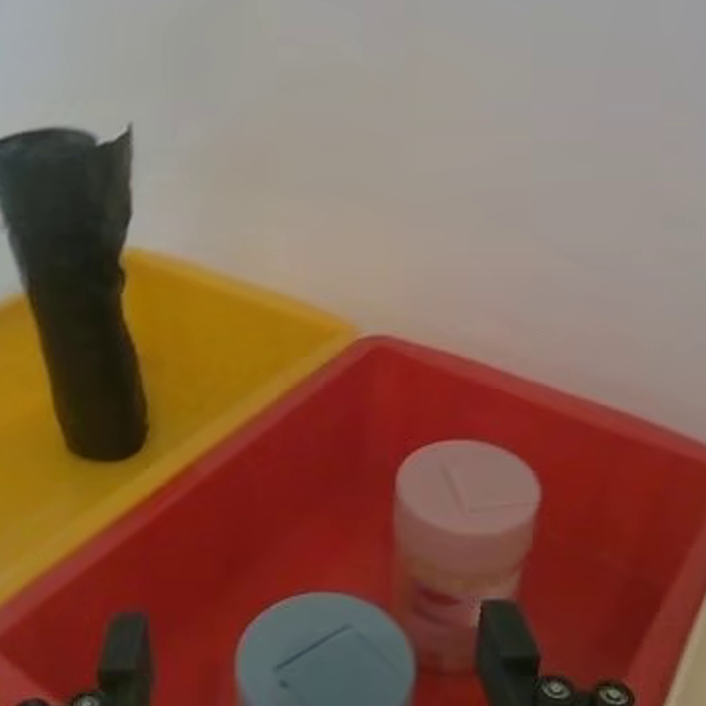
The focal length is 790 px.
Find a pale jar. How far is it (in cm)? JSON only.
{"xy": [461, 553], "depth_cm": 26.9}
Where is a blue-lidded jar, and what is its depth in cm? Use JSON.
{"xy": [324, 685], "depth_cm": 21.7}
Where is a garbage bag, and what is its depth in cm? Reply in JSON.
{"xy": [82, 304], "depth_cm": 35.6}
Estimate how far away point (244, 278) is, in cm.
50.6
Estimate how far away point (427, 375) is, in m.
0.36
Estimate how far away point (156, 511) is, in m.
0.30
